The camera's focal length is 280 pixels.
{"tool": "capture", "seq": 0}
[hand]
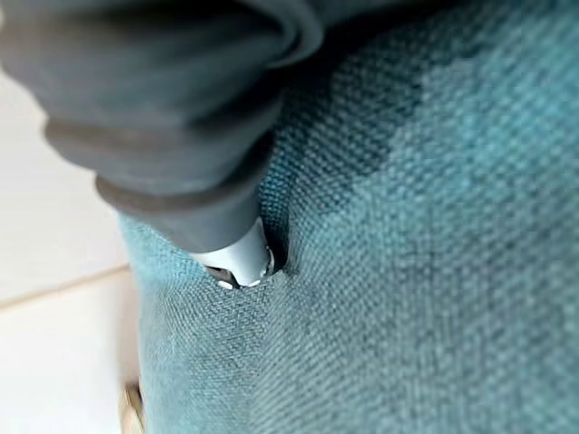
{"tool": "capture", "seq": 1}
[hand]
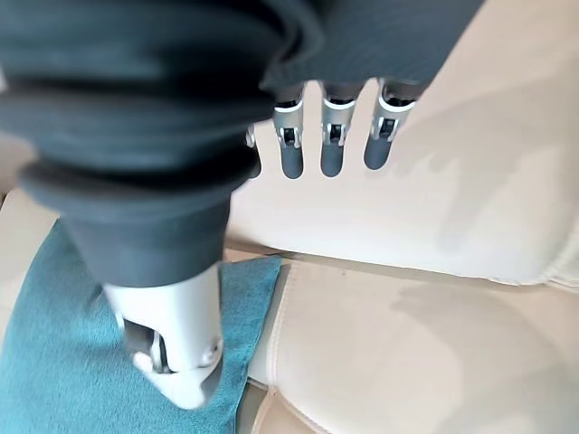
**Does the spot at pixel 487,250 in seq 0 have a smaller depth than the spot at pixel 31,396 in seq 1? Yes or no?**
Yes.

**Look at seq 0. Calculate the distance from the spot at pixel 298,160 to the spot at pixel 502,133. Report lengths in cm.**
4.9 centimetres.

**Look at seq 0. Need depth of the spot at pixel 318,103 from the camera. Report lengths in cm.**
7.8 centimetres.

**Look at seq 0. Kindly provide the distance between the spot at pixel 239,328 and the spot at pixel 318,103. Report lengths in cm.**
8.8 centimetres.

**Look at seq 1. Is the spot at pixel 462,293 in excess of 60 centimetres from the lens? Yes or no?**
No.

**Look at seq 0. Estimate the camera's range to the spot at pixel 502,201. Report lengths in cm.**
6.2 centimetres.

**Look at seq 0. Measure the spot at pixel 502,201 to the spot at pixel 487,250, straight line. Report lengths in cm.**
1.1 centimetres.

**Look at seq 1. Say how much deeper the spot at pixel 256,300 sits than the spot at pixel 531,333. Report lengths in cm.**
15.1 centimetres.

